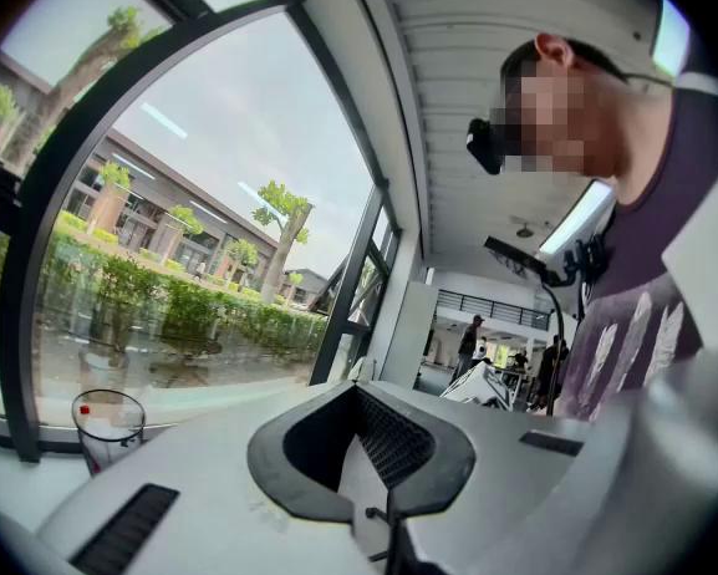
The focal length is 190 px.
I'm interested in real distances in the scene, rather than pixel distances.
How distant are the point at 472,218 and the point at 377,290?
150.0cm

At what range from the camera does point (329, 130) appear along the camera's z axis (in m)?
0.94

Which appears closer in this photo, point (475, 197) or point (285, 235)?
point (285, 235)

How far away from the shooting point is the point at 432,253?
327.9 centimetres

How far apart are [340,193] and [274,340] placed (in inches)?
40.70

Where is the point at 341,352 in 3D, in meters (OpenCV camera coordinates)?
(-0.166, 0.636, 1.755)

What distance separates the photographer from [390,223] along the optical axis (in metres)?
2.14

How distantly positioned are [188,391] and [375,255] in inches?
64.55

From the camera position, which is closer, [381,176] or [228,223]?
[228,223]

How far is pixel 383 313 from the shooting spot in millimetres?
2161

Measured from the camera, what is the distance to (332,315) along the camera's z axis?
131.3 cm

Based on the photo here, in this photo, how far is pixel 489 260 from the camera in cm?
278.2

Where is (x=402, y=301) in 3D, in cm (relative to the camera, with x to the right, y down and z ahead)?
(50.7, 16.6, 215.0)

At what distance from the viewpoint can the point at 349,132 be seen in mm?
1088

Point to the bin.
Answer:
(110, 430)

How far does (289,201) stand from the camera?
0.88 m

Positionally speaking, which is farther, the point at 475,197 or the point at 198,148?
the point at 475,197

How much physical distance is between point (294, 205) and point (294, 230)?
133 mm
